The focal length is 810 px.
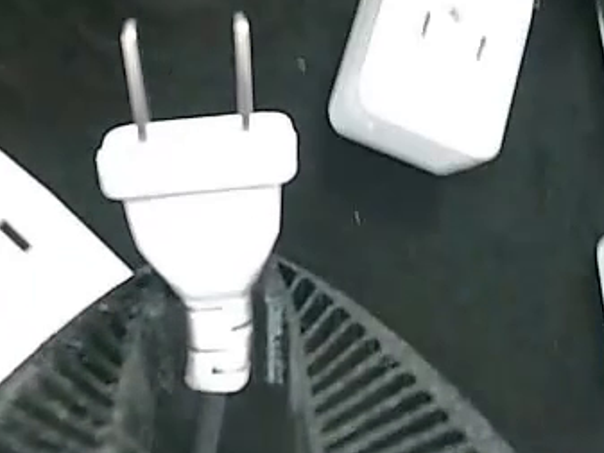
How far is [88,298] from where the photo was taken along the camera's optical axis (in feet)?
0.44

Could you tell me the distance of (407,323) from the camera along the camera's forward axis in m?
0.17

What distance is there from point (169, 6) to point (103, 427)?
90 mm

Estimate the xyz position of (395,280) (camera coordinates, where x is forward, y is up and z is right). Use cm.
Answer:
(17.0, -1.1, 1.9)

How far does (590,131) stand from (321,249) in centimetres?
6.9

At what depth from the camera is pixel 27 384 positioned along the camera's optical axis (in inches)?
3.84

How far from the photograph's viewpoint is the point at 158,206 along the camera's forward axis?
0.350ft

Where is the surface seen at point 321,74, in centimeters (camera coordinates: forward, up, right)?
(16.5, 3.1, 0.4)

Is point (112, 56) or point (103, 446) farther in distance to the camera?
point (112, 56)

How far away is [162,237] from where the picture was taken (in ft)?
0.36

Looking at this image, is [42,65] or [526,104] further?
[526,104]

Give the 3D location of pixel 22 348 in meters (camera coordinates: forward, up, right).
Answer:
(0.131, -0.020, -0.045)

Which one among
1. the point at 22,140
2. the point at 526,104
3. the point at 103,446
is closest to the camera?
the point at 103,446

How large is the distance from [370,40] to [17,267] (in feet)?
0.24

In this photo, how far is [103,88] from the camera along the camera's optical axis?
152 mm

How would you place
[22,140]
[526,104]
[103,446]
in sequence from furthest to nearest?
[526,104] → [22,140] → [103,446]

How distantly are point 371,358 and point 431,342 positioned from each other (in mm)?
70

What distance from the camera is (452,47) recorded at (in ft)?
0.50

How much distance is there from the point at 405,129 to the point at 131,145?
0.209 ft

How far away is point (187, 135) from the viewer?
0.346ft

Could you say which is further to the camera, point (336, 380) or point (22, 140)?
point (22, 140)

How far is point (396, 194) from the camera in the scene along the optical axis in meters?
0.17

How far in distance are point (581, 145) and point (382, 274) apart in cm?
5.6
